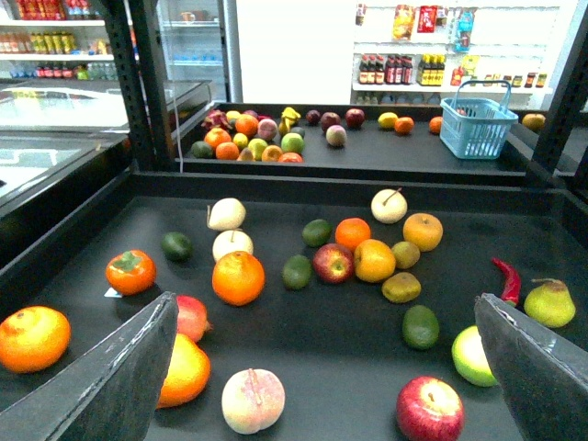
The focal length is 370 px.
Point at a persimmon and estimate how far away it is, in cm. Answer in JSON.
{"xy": [129, 271], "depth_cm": 69.1}
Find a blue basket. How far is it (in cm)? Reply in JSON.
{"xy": [476, 126], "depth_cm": 151.1}
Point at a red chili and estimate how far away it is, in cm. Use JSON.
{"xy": [511, 284], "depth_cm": 75.9}
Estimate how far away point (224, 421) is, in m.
0.513
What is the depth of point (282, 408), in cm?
49.9
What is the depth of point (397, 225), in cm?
101.7
